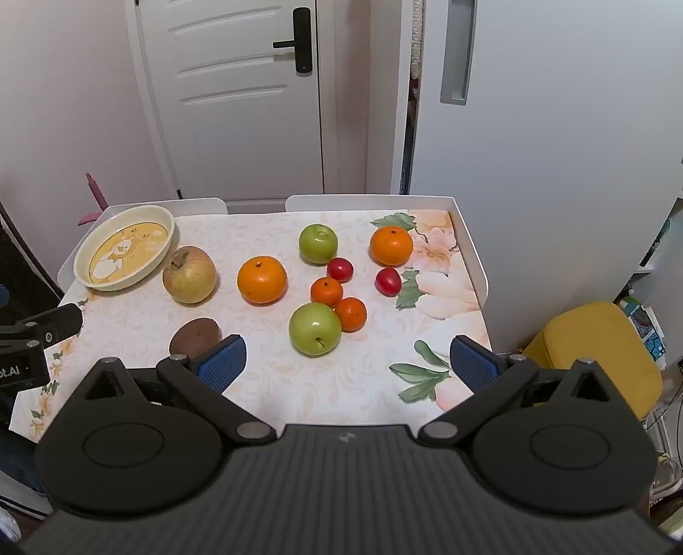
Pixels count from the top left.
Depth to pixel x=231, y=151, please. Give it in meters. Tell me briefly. In this image, the depth of pixel x=231, y=151 is roughly 1.329m.
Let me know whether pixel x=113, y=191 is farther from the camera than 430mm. yep
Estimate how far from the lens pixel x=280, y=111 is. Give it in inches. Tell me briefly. In this image, the depth of pixel x=280, y=111 is roughly 47.5in.
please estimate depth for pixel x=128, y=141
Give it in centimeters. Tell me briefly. Pixel x=128, y=141 is at a depth of 106.8cm.
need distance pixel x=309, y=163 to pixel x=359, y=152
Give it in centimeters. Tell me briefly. distance from pixel x=309, y=163 to pixel x=359, y=152 is roughly 23.2cm
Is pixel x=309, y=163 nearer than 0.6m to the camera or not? nope
